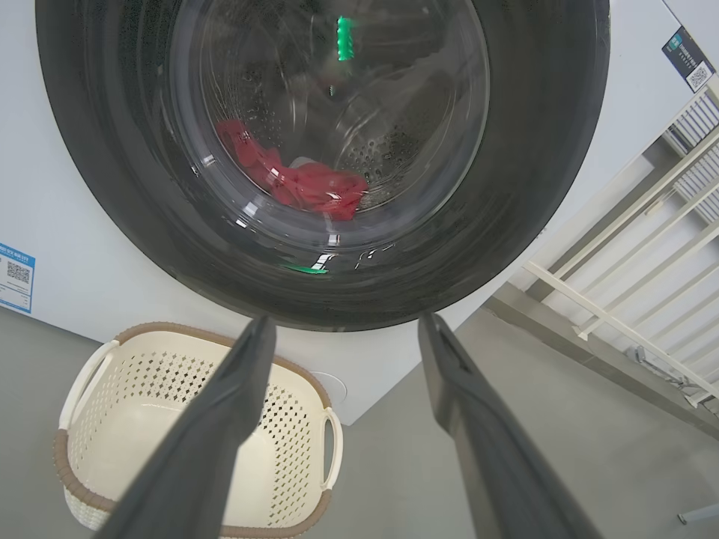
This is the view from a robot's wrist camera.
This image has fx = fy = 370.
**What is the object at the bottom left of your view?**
A laundry basket

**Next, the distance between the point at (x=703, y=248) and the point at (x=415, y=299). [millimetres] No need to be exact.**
1560

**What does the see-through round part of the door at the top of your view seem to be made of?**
Glass or clear plastic

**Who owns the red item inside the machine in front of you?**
I can't tell from the photo who owns it.

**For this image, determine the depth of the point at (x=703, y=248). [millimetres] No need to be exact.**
1356

